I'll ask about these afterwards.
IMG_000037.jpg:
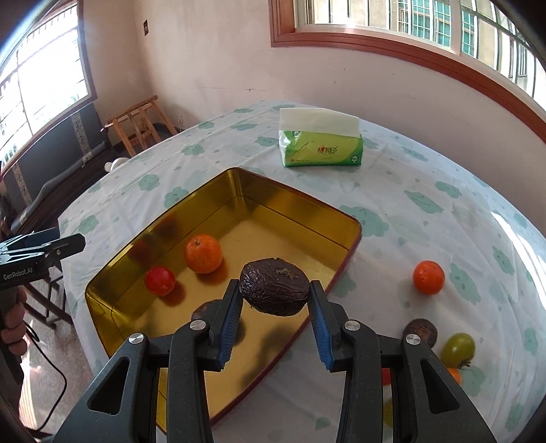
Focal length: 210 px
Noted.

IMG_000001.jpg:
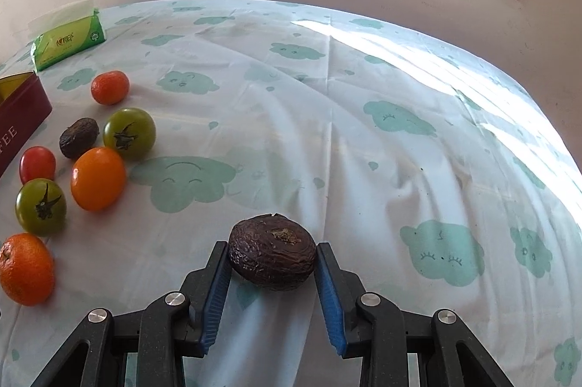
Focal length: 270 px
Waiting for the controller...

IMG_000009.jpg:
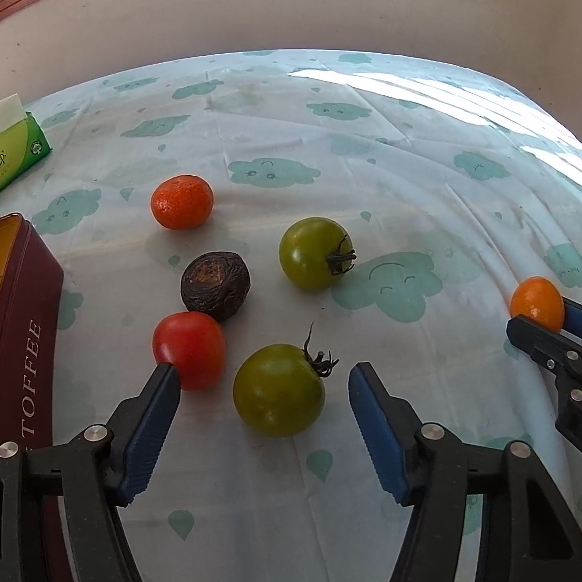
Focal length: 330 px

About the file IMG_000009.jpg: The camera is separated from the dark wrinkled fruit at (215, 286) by 146 mm.
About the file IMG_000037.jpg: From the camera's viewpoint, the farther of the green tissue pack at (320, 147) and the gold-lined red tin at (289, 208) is the green tissue pack.
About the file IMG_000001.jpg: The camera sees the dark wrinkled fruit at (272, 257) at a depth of 103 mm.
